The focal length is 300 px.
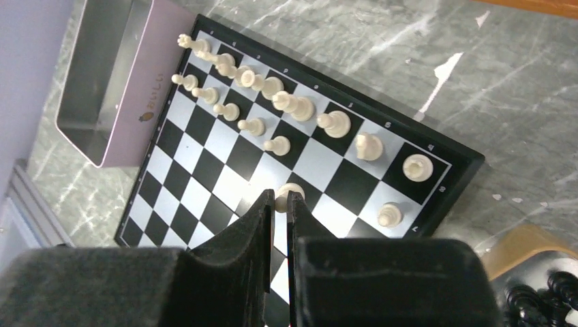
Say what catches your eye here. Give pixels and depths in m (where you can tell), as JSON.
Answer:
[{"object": "cream pawn", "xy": [281, 204]}, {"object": "board", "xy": [350, 184], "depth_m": 0.218}]

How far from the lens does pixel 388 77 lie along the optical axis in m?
0.22

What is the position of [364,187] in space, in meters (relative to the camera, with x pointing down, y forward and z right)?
(0.018, 0.214, 0.051)

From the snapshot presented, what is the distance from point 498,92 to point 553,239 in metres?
0.09

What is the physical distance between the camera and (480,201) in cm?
19.4

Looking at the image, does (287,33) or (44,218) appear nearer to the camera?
(287,33)

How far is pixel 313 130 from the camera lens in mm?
232

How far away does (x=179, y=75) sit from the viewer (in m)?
0.30

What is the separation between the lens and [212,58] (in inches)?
9.77

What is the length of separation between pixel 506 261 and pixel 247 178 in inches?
7.53

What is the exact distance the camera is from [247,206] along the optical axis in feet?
0.86

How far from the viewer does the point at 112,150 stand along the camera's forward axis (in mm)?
310

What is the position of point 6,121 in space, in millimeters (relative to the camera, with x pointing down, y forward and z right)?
(-65, 471, -463)

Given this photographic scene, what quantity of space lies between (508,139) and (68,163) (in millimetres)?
539

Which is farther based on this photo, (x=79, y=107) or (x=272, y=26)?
(x=79, y=107)

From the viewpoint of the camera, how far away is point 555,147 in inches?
6.91

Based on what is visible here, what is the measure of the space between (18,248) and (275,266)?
611 millimetres

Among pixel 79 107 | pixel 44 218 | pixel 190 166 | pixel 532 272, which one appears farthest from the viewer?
pixel 44 218
